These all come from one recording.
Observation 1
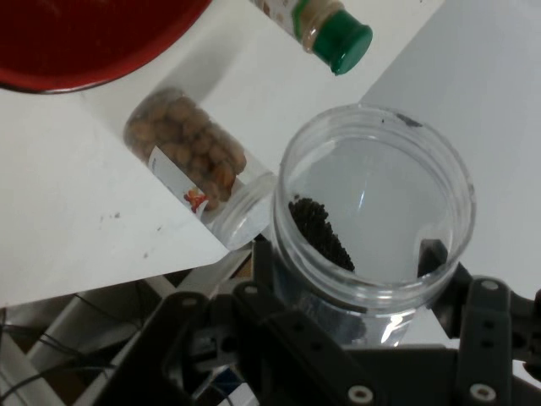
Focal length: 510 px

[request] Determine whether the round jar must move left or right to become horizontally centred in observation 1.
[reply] Left.
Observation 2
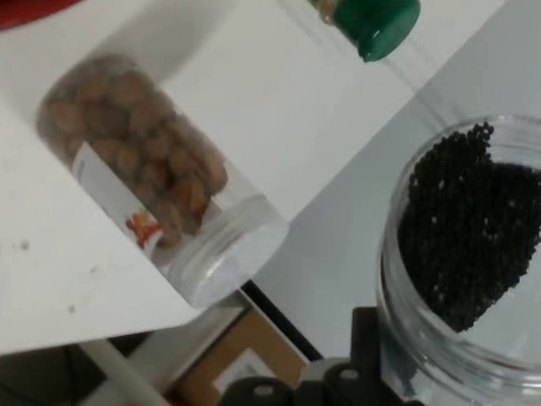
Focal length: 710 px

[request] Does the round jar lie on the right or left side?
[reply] Left.
